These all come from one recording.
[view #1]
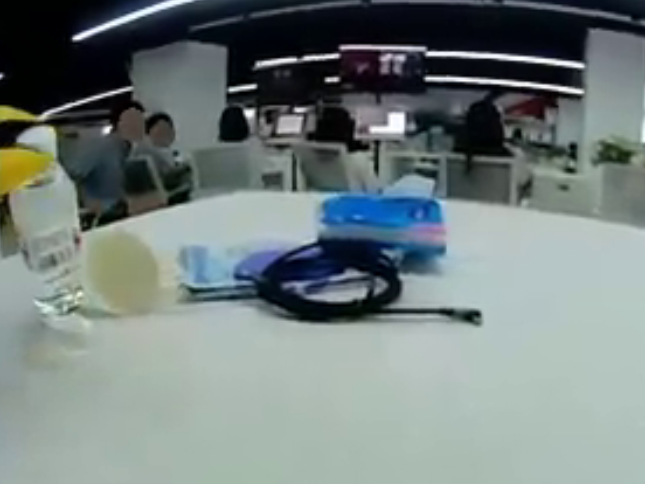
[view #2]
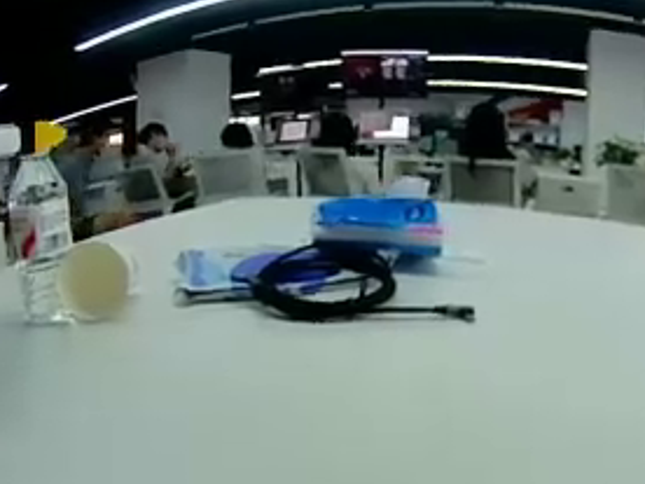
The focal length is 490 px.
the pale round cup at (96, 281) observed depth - 1.4 ft.
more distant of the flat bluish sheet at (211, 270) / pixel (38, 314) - The flat bluish sheet at (211, 270).
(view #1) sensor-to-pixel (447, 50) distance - 18.6 ft.
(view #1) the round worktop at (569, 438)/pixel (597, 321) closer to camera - The round worktop at (569, 438).
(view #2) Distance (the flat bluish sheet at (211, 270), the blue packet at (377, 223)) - 0.6 ft.
